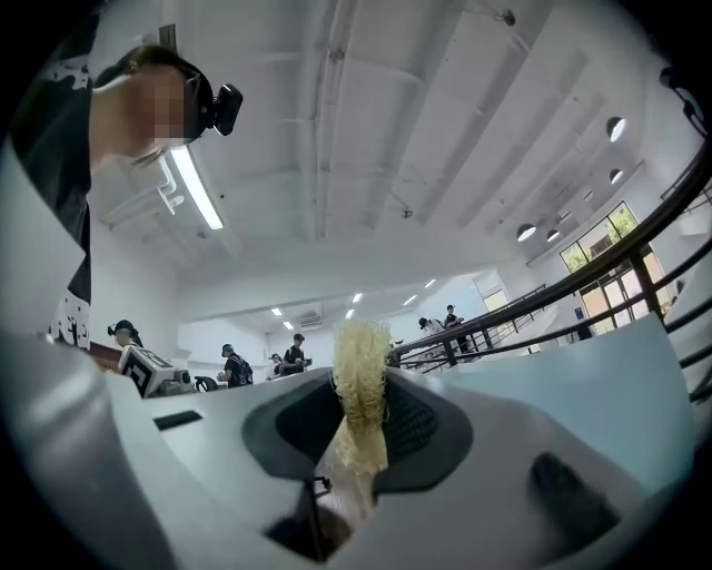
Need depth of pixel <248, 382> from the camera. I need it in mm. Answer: Depth: 2366 millimeters.
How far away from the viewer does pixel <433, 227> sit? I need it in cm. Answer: Roughly 447.2 centimeters.
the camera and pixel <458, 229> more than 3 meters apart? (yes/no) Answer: yes
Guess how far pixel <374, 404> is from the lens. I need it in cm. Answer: Maybe 8.9 centimeters.
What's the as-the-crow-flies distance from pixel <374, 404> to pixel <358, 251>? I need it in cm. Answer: Close to 361.4 centimeters.
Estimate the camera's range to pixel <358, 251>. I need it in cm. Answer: It's about 360.9 centimeters away.
